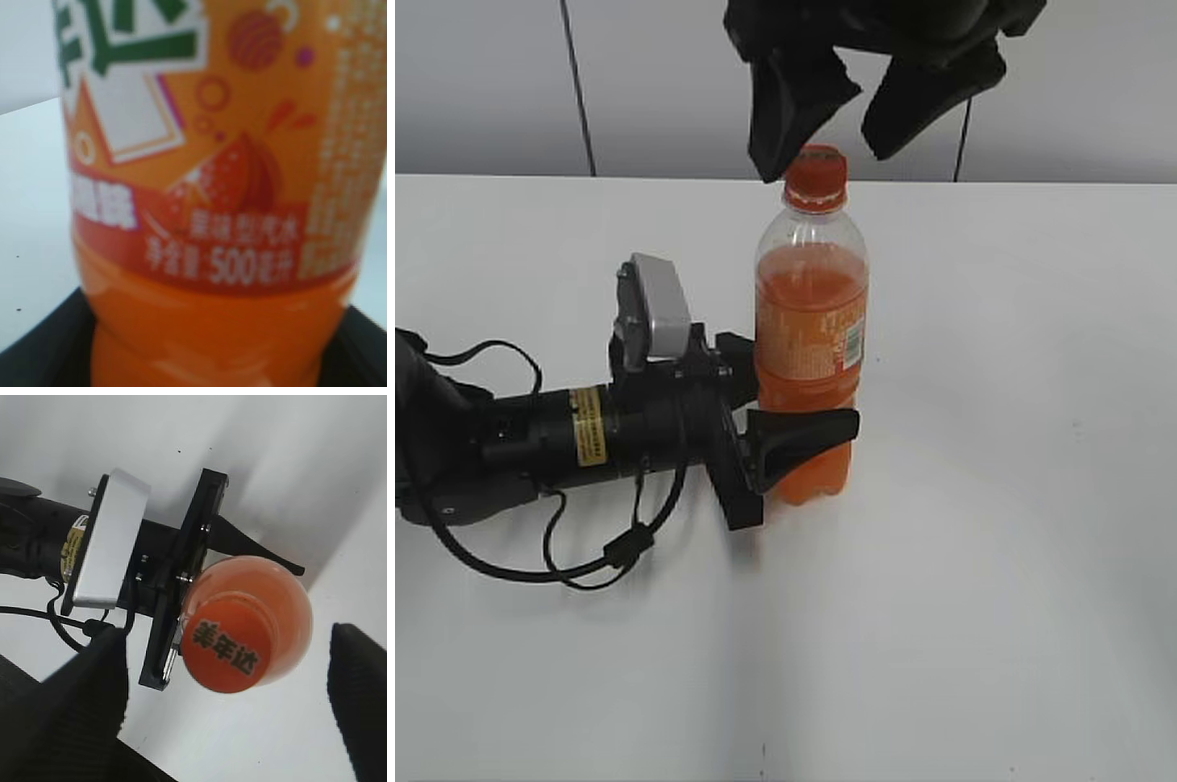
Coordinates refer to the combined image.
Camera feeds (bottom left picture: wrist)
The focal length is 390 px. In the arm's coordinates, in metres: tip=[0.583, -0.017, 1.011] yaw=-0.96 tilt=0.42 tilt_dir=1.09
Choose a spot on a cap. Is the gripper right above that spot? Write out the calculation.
Cap: at (227, 646)
Spot straight below the gripper: (229, 656)
Error right in the picture ≈ 0.000 m
Error up in the picture ≈ 0.004 m
Picture right, in the arm's axes = (cos(yaw), sin(yaw)) = (cos(-0.96), sin(-0.96)) = (0.574, -0.819)
Picture up, in the arm's axes = (-sin(yaw), cos(yaw)) = (0.819, 0.574)
Move = error right · picture right + error up · picture up = 0.000 · (0.574, -0.819) + 0.004 · (0.819, 0.574) = (0.003, 0.002) m
Target = tip + move = (0.583, -0.017) + (0.003, 0.002) = (0.586, -0.015) m
Distance to move = √(0.003² + 0.002²) = 0.004 m
Lined up (within 0.02 m)? 0.004 < 0.02, so yes
